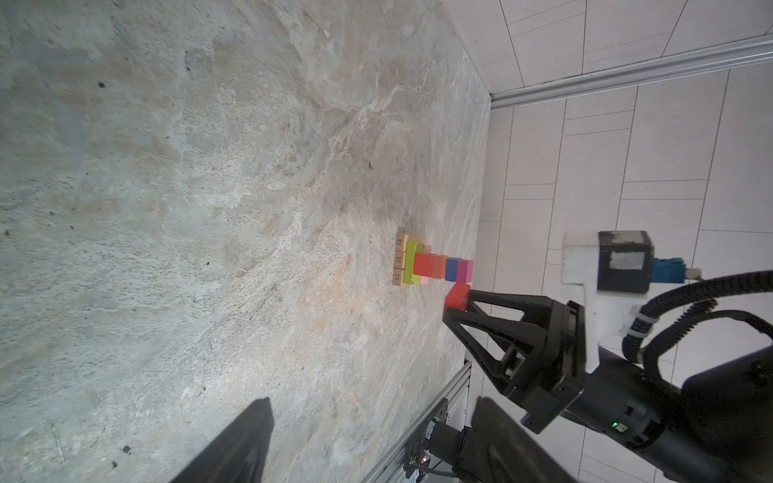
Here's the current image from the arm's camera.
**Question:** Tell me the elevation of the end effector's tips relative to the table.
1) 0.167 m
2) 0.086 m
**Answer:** 1) 0.167 m

